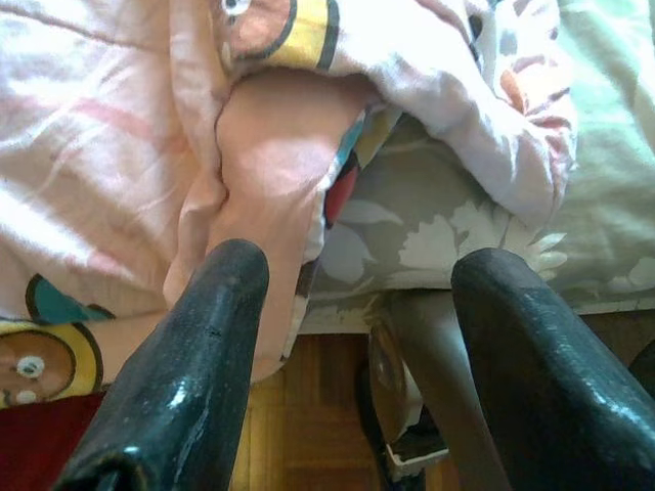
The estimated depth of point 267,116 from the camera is 0.153 meters.
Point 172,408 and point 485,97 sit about 0.174 meters from each other.
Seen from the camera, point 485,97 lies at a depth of 0.177 meters.
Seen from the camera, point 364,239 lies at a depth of 0.245 meters.
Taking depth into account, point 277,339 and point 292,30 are 0.129 meters apart.
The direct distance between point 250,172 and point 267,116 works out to 0.022 meters.
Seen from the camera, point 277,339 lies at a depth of 0.194 meters.
